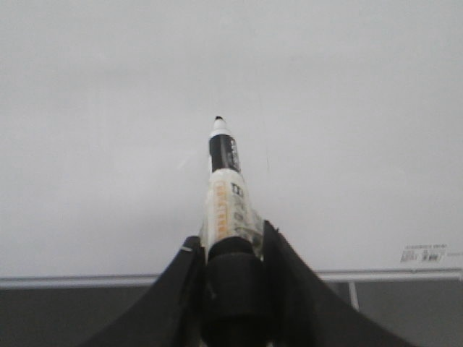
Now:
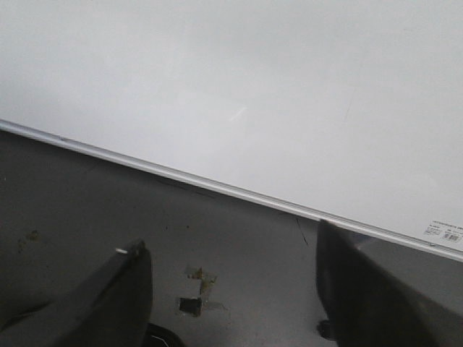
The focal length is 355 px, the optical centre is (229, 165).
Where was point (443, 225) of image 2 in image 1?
[417, 247]
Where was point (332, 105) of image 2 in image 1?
[250, 162]
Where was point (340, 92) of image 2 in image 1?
[253, 147]
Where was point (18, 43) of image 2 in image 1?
out of view
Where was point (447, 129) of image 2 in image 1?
[381, 153]
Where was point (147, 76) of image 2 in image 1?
[34, 189]
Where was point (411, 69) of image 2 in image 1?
[318, 104]
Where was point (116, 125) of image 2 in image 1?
[23, 247]
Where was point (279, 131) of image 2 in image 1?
[205, 204]
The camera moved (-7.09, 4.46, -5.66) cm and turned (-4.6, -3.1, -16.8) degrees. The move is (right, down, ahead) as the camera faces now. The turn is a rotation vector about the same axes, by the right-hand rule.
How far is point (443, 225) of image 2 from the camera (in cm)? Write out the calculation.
Same point in image 1: (417, 247)
Lens distortion: small
Corrected for the turn = (417, 247) rotated by (4.6, 3.1, 16.8) degrees = (409, 273)
Parallax in y = 273 - 225 = 48 px
Pixels from centre = 273 - 165 = 108 px
Depth = (focal length × move down - pixels from centre × move ahead) / parallax = (355 × 4.46 - 108 × (-5.66)) / 48 = (1583.3 - (-611.28)) / 48 = 2194.58 / 48 = 45.7 cm
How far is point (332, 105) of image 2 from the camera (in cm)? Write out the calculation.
Same point in image 1: (250, 162)
Lens distortion: small
Corrected for the turn = (250, 162) rotated by (4.6, 3.1, 16.8) degrees = (273, 143)
Parallax in x = 273 - 332 = -59 px
Pixels from centre = 273 - 229 = 44 px
Depth = (focal length × move right - pixels from centre × move ahead) / parallax = (355 × (-7.09) - 44 × (-5.66)) / (-59) = (-2516.95 - (-249.04)) / (-59) = -2267.91 / (-59) = 38.4 cm
